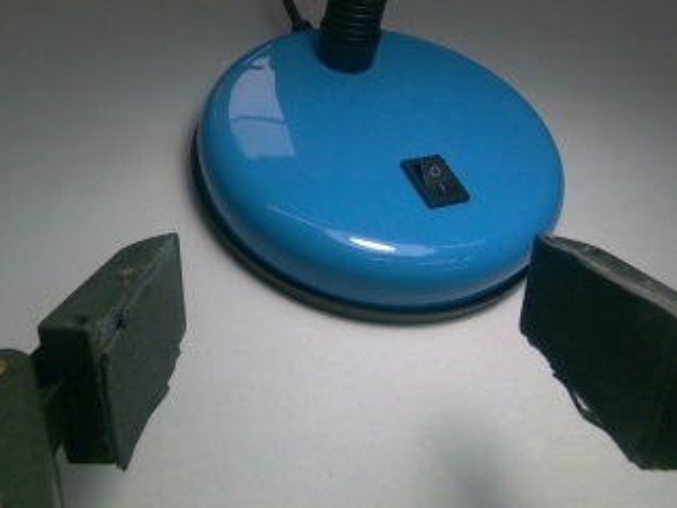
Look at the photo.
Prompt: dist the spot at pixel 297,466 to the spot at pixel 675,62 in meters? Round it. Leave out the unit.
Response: 0.32

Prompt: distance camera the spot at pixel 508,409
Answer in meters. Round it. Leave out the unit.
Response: 0.14

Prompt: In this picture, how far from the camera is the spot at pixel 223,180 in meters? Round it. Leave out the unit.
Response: 0.15

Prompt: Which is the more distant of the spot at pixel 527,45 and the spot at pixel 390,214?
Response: spot at pixel 527,45

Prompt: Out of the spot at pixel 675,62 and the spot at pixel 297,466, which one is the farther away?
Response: spot at pixel 675,62

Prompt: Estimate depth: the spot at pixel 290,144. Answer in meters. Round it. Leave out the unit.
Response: 0.15

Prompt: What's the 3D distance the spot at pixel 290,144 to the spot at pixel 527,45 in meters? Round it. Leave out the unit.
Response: 0.19

